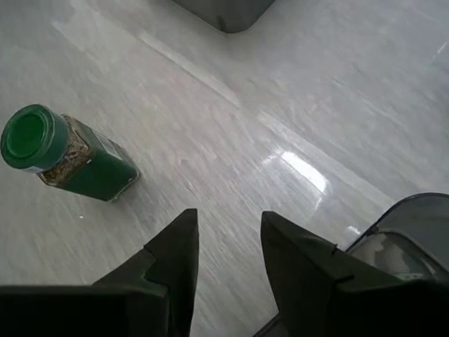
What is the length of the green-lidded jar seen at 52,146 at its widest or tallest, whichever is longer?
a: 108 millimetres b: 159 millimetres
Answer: a: 108 millimetres
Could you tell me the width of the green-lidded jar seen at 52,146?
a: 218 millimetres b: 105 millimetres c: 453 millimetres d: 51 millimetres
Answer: d: 51 millimetres
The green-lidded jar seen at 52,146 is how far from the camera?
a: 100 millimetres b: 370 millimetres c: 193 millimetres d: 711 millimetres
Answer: c: 193 millimetres
